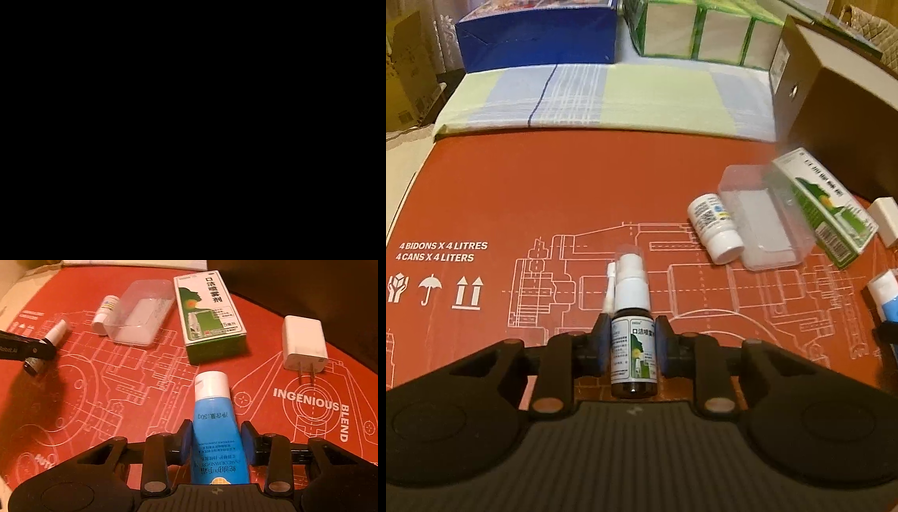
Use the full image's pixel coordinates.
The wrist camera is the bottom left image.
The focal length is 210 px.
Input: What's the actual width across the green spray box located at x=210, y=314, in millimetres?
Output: 55 mm
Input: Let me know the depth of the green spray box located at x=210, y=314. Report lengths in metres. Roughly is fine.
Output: 0.20 m
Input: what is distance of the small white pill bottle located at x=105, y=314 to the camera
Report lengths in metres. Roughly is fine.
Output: 0.21 m
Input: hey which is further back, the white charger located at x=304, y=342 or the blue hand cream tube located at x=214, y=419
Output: The white charger
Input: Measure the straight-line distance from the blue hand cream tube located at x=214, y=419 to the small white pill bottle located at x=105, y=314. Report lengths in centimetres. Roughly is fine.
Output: 18 cm
